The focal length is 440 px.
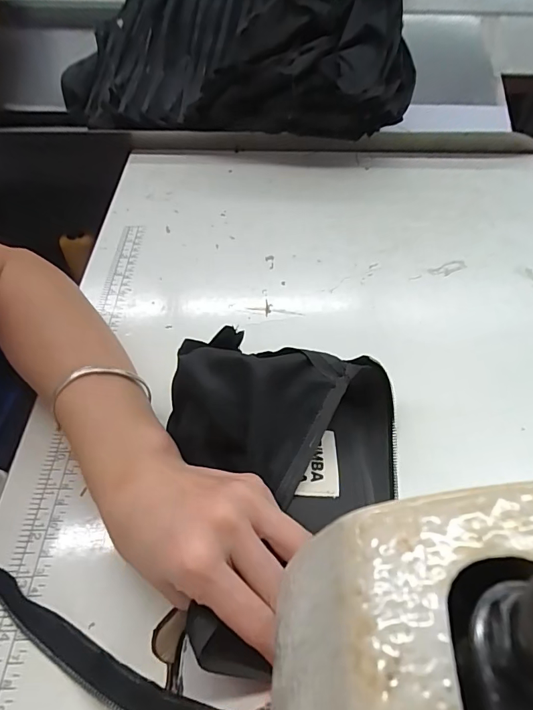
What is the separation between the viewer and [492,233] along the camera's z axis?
0.464 meters

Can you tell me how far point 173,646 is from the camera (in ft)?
0.746

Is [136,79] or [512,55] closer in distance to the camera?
[136,79]

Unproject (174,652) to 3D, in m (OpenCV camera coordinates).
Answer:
(-0.046, 0.150, 0.226)

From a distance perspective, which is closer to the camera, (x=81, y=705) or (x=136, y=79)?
(x=81, y=705)

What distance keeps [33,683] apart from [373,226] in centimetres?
44.2

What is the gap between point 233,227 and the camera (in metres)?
0.449

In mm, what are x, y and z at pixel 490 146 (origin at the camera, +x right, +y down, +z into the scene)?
(293, -273, 559)

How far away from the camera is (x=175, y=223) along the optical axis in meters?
0.465

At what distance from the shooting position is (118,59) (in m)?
0.672

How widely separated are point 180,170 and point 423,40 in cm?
52.1

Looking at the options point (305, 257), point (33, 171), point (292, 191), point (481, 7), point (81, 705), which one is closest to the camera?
point (81, 705)

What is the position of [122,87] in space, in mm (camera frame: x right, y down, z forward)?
(-181, -339, 560)

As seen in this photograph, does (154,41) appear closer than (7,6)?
Yes

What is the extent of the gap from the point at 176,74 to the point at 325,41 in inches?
8.56

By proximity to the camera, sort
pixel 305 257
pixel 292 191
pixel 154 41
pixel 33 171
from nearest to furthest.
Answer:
1. pixel 305 257
2. pixel 292 191
3. pixel 33 171
4. pixel 154 41

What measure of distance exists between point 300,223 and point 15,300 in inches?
10.51

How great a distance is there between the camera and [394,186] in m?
0.515

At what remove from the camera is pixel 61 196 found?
0.601m

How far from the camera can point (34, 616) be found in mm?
233

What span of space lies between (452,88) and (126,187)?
68.9 cm

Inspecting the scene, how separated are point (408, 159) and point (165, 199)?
0.313 meters

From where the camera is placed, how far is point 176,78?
0.614 m
